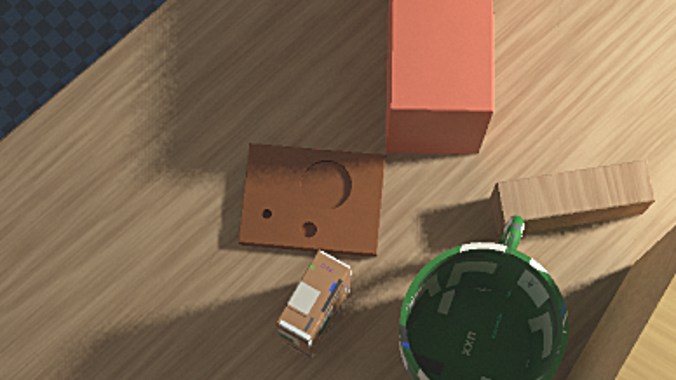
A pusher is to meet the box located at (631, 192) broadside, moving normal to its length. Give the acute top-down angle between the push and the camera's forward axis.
9 deg
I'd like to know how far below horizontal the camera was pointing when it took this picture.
75 deg
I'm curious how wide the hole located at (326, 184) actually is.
35 mm
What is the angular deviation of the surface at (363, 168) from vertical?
90 deg
